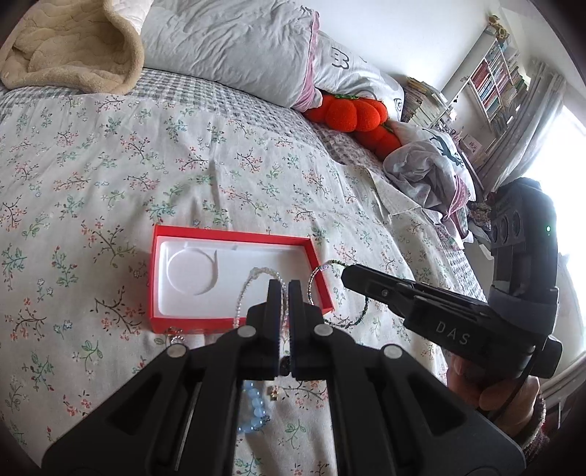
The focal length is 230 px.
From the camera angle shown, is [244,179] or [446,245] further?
[446,245]

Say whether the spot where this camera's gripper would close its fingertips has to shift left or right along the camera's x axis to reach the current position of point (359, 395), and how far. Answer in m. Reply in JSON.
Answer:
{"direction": "right", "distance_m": 0.021}

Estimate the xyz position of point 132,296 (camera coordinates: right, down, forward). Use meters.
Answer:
(-0.151, 0.065, 0.183)

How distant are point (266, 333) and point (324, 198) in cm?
43.6

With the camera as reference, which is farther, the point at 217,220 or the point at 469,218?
the point at 469,218

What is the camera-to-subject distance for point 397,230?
0.546 meters

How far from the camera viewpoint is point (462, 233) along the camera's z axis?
674 mm

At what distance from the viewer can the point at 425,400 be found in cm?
4.3

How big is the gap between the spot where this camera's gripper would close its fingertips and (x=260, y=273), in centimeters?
10.3

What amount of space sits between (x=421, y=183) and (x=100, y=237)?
86.5 cm

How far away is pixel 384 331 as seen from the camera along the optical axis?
313 mm

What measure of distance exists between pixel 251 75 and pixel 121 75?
37.8 cm

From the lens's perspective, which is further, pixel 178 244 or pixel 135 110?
pixel 135 110

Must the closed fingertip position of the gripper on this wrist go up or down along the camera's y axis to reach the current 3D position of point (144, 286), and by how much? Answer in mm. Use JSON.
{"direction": "down", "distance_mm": 23}

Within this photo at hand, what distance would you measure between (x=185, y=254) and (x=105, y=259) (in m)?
0.094

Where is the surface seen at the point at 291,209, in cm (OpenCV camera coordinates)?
(1.4, -3.7, 38.2)

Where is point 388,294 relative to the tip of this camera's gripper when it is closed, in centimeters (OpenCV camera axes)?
(7.0, 0.7, 0.3)

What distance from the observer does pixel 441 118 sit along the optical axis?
1.178 m

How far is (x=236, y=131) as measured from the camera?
412mm

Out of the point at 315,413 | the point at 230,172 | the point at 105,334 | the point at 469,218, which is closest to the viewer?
the point at 105,334

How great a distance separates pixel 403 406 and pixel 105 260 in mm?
263

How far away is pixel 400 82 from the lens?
3.403 feet

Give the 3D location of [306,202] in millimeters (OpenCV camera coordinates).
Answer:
(47, -57, 444)

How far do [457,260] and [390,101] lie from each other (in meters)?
0.748

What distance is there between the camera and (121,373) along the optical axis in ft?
0.434

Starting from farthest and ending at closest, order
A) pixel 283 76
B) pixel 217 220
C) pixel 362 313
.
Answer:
pixel 283 76 > pixel 362 313 > pixel 217 220

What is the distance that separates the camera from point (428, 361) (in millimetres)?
288
